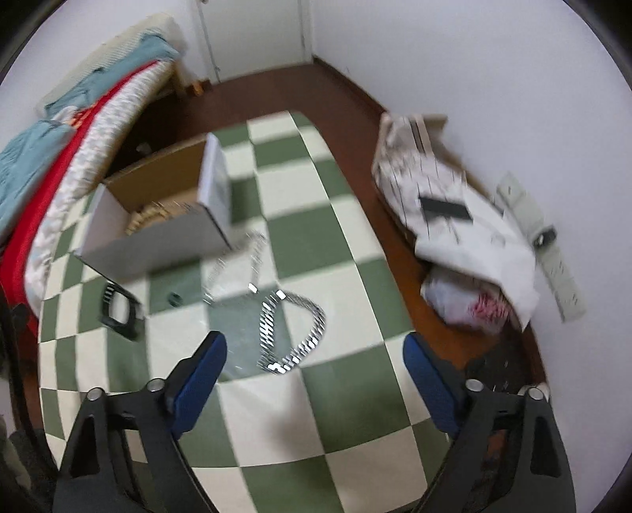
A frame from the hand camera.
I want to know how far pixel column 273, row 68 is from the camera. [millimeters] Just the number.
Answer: 1648
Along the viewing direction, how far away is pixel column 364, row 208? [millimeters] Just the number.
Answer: 828
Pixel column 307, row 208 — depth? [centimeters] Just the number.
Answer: 26.9
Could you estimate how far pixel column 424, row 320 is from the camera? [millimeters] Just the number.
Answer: 639
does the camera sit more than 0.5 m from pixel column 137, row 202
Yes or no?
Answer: No
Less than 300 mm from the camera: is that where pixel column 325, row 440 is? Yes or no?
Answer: Yes
